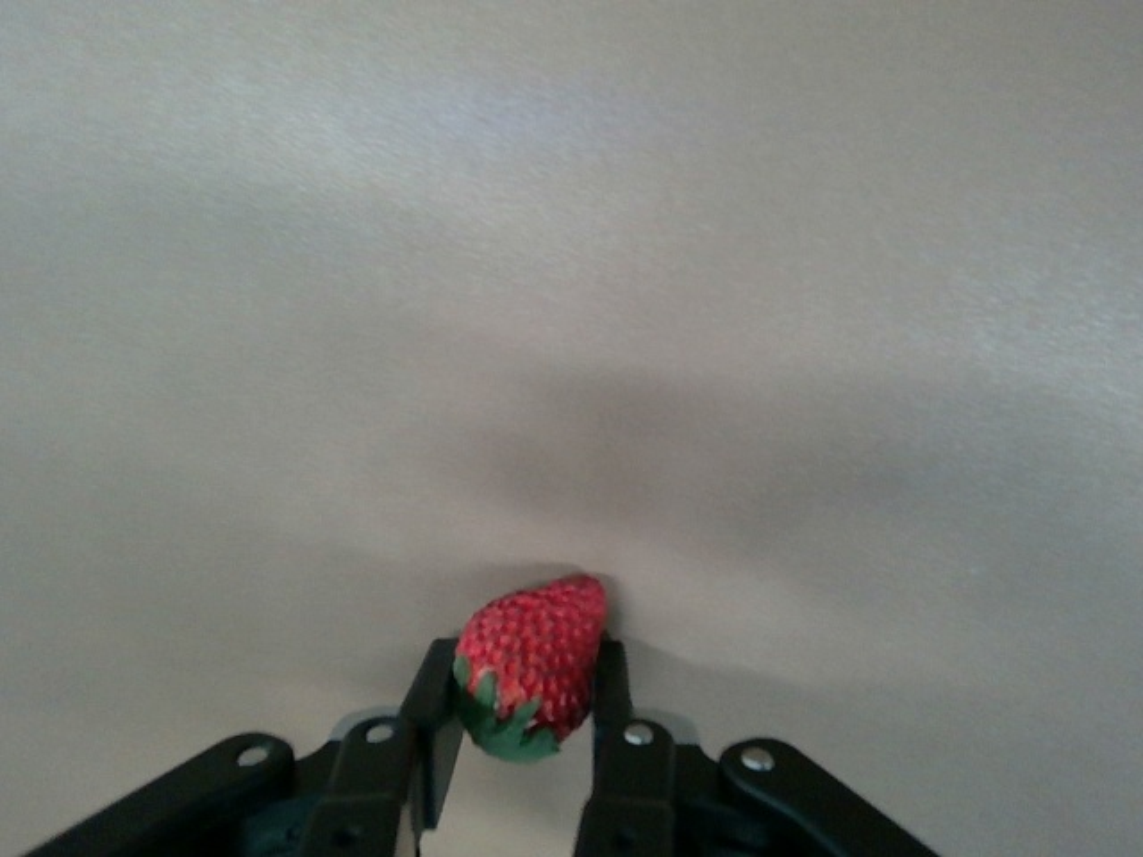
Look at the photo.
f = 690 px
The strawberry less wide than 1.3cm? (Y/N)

N

